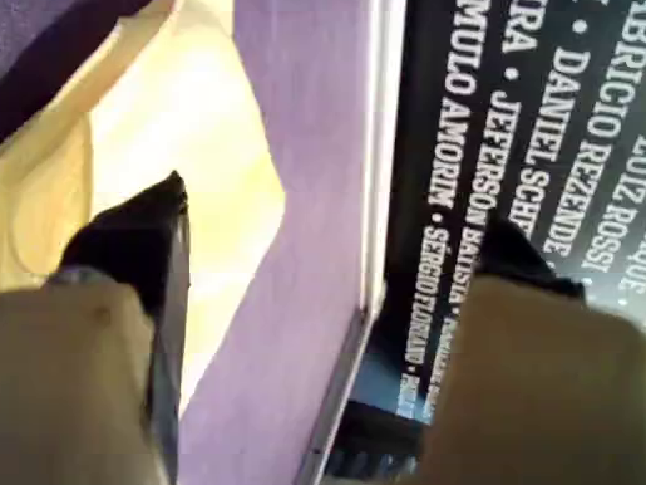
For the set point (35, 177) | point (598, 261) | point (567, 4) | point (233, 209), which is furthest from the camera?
point (598, 261)

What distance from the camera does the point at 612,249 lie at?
730 millimetres

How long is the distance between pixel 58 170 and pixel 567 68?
1.726 feet

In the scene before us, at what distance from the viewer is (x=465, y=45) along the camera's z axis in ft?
1.958

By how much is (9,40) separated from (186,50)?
57 mm

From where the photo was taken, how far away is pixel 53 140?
0.157m

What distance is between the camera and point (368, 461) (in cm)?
114.5

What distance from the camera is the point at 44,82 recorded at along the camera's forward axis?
16.6 centimetres

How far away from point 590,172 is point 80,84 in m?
0.592

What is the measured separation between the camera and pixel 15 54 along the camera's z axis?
153 millimetres

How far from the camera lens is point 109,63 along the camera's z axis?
0.171 metres

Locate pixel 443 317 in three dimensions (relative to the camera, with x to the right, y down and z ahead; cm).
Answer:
(16.6, 10.4, 93.1)

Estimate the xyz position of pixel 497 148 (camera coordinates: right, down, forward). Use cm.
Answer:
(17.4, -9.4, 67.5)

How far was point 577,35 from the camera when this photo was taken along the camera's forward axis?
0.558 metres

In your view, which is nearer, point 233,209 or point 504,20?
point 233,209

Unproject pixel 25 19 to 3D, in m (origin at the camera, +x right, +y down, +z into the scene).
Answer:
(-0.071, -0.054, 0.153)

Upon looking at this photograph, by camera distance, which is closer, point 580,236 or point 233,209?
point 233,209

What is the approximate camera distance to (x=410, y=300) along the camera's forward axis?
0.924 metres

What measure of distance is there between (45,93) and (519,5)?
0.476 m

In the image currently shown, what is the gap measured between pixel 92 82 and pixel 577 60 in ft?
1.658

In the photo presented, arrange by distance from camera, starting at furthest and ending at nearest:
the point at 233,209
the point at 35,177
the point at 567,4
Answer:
the point at 567,4
the point at 233,209
the point at 35,177

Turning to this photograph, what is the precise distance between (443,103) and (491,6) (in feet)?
0.369

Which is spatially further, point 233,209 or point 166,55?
point 233,209
